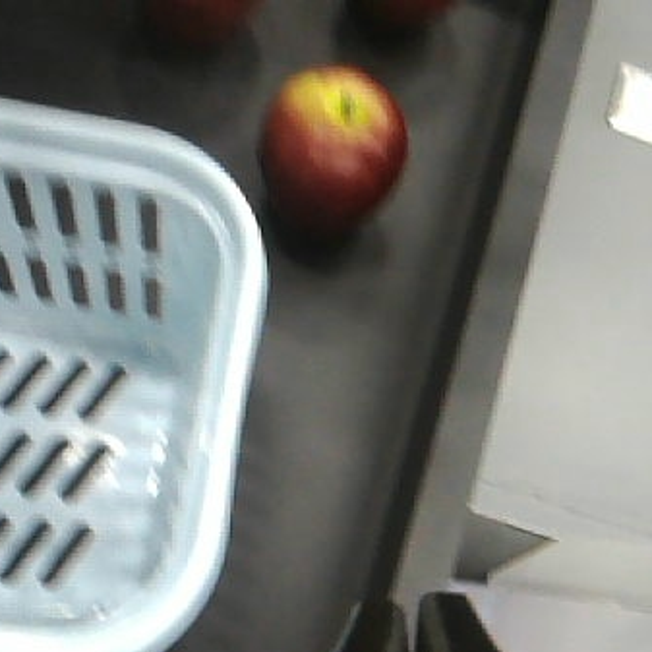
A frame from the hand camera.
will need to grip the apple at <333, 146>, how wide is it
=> Something like 7.3 cm.
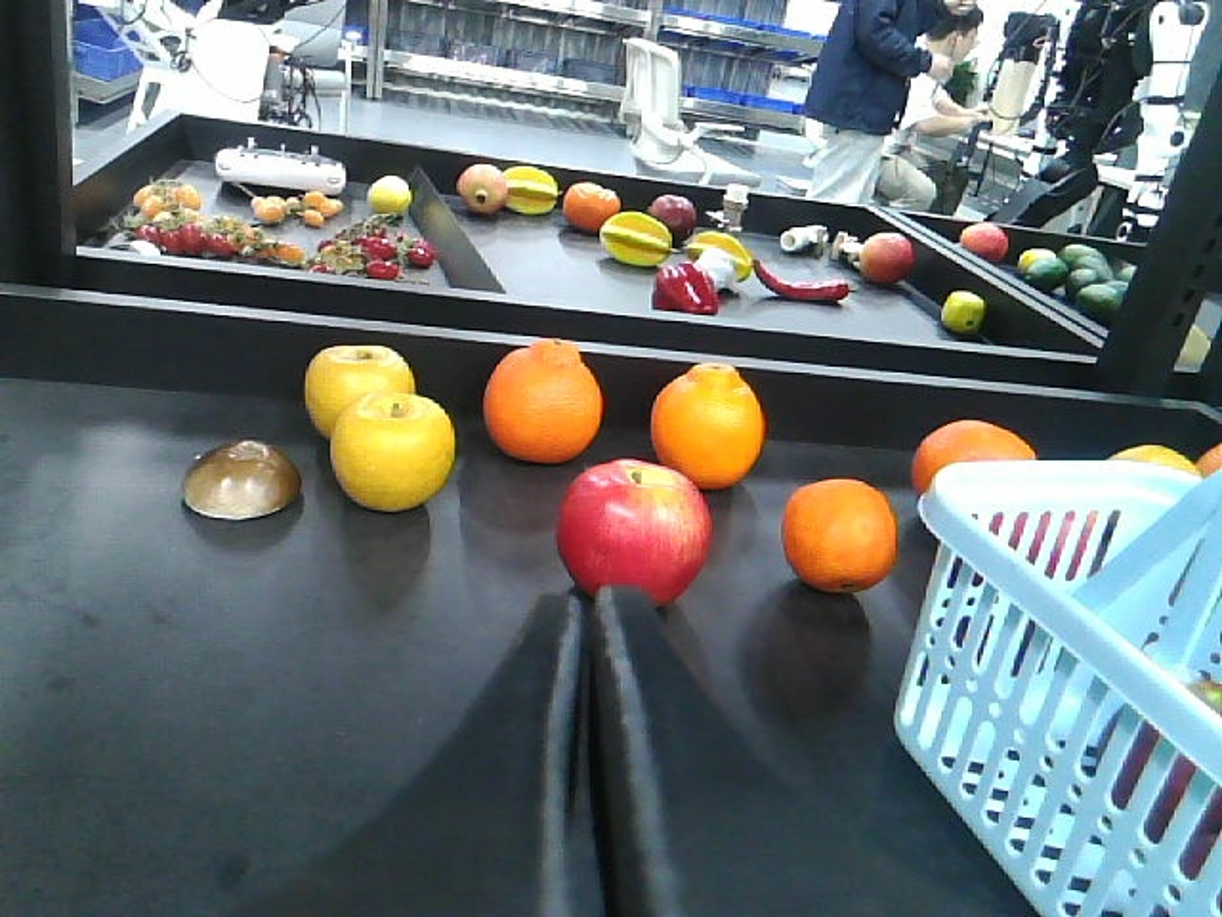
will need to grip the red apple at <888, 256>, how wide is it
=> Something like 7.8 cm.
